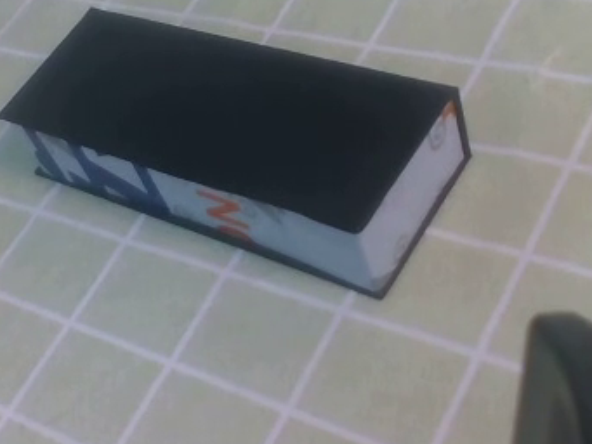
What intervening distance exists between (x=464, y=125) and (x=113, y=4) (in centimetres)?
23.0

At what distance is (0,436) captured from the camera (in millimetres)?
390

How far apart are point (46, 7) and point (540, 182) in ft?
0.971

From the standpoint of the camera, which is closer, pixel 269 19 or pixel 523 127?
pixel 523 127

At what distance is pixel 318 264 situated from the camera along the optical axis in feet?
1.262

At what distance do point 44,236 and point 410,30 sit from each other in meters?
0.183

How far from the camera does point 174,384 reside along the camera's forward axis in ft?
1.254

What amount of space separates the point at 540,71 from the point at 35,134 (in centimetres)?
20.4

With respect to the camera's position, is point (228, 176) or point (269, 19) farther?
point (269, 19)

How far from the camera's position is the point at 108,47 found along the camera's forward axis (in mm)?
443

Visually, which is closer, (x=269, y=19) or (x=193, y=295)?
(x=193, y=295)

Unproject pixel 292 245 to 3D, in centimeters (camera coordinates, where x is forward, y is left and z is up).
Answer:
(38.2, 0.1, -0.9)

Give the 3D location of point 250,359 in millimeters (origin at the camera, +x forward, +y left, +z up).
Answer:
(379, 16, -50)

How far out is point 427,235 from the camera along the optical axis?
0.392m

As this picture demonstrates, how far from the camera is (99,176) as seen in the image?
16.86 inches

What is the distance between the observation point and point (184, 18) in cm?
51.8

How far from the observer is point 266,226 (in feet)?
1.254

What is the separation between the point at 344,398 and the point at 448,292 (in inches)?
2.09

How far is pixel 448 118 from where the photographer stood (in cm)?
37.9

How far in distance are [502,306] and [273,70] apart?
0.123 metres

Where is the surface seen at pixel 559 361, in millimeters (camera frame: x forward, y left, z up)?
(108, -26, -14)
